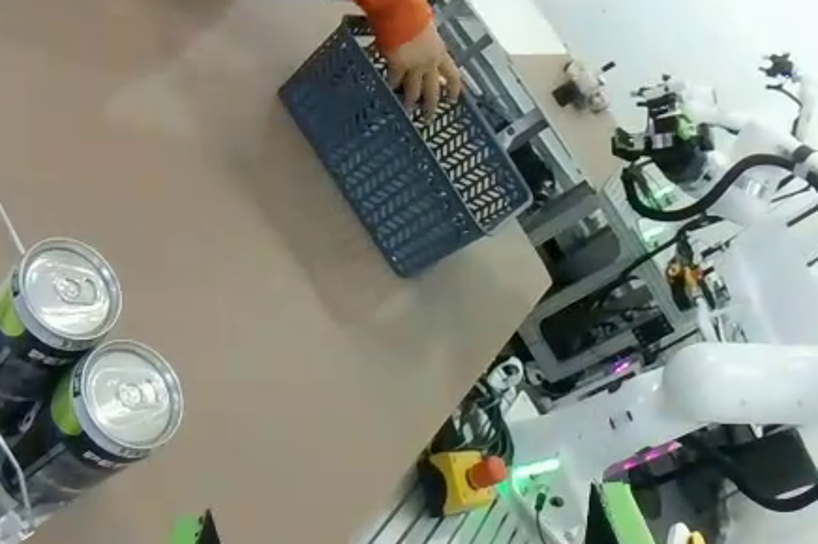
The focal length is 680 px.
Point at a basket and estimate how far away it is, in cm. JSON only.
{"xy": [436, 186], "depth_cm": 73.1}
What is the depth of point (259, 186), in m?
0.682
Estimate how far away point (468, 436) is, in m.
1.022
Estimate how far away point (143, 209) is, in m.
0.550
